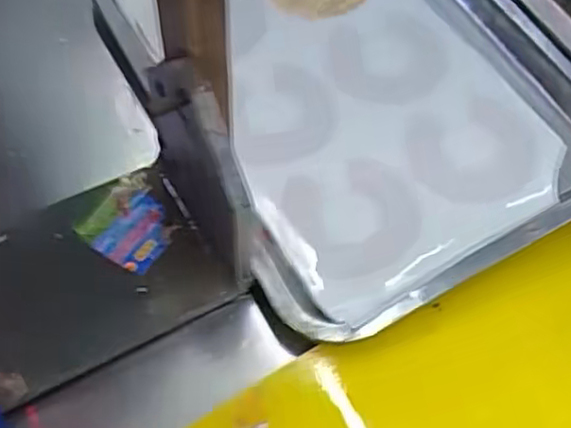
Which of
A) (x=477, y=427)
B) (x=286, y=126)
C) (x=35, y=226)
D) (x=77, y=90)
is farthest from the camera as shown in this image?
(x=77, y=90)

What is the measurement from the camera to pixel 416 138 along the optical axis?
44.2 cm

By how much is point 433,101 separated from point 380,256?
0.412 ft

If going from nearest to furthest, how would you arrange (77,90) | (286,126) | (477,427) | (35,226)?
(477,427), (35,226), (286,126), (77,90)

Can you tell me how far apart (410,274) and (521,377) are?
0.257 ft

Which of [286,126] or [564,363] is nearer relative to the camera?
[564,363]

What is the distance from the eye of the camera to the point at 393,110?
1.492ft

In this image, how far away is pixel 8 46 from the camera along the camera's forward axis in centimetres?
64.2

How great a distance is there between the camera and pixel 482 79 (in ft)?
1.520

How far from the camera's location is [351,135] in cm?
43.6

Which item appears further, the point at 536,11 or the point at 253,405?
the point at 536,11

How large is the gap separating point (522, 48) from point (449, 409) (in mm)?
282

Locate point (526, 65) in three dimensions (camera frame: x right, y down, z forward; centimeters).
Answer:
(17.6, -10.9, 48.8)

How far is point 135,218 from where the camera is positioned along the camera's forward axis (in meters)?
0.402

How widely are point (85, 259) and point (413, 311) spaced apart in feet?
0.623

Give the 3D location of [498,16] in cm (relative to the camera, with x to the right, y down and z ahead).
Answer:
(15.9, -14.7, 49.7)

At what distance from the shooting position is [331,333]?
36.8 cm

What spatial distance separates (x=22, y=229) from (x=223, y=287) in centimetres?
12.2

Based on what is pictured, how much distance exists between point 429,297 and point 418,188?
7.2 centimetres

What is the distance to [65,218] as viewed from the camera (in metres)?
0.402

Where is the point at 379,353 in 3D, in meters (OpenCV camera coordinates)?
(0.049, 0.073, 0.358)

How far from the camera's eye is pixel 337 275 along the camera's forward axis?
39.6 cm

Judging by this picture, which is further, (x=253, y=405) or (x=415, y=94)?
(x=415, y=94)
